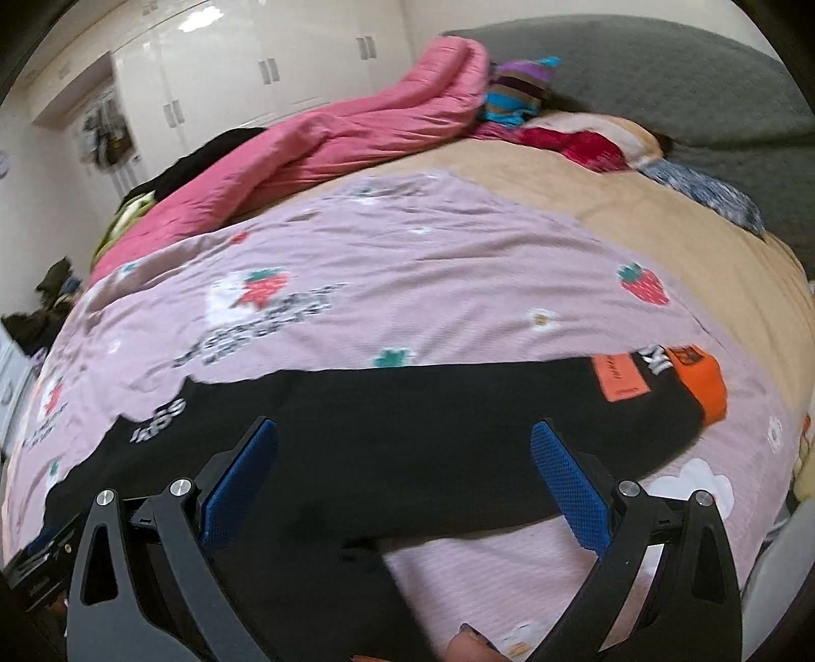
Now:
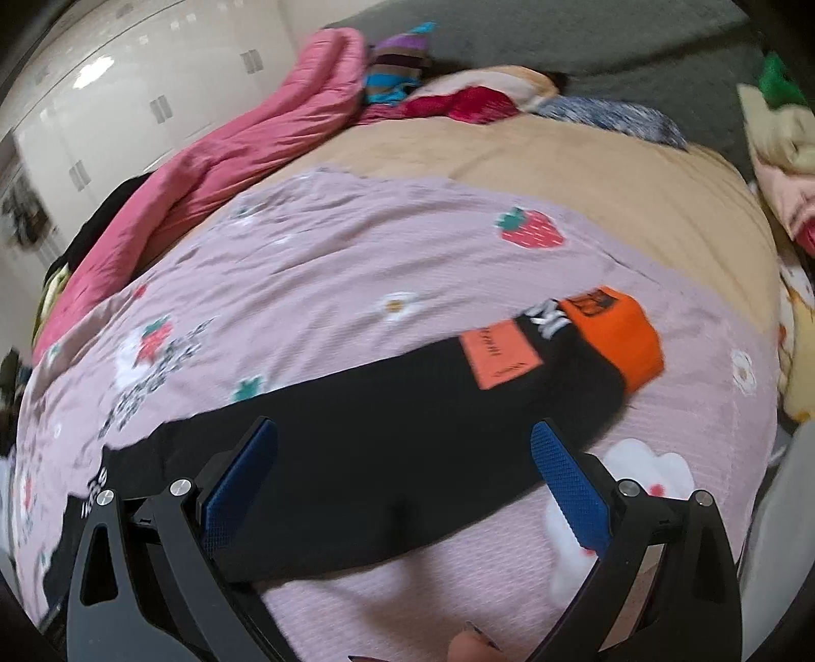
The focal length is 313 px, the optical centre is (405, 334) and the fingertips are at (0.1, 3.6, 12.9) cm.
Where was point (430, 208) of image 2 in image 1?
[565, 242]
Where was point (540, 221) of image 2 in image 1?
[651, 279]
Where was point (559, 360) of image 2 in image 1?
[661, 392]
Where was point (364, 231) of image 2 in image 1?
[510, 247]
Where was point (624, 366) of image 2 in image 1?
[705, 406]
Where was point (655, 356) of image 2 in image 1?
[723, 405]
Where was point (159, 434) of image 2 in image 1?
[274, 379]
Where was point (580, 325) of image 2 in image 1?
[678, 369]
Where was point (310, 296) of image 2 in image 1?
[461, 290]
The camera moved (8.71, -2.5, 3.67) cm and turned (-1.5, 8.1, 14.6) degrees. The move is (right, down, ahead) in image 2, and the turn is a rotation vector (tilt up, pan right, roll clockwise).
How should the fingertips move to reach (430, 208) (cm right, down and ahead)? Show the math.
Same point in image 1: (565, 242)
Lens distortion: too large to triangulate
Depth by eye ≈ 32.3 cm
Right of the camera ≈ 2.8 cm
Down from the camera ≈ -13.9 cm
Offset = (right, down, depth) − fingertips = (2.8, -13.9, 32.3) − (0.1, 3.6, 12.9) = (2.7, -17.5, 19.4) cm
Between the fingers? no
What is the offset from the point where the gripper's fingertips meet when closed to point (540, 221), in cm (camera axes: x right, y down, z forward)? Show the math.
Same point in image 1: (651, 279)
Lens distortion: too large to triangulate
Depth by eye ≈ 27.6 cm
Right of the camera ≈ 13.4 cm
Down from the camera ≈ -11.3 cm
Offset = (right, down, depth) − fingertips = (13.4, -11.3, 27.6) − (0.1, 3.6, 12.9) = (13.3, -14.9, 14.7) cm
Between the fingers? no
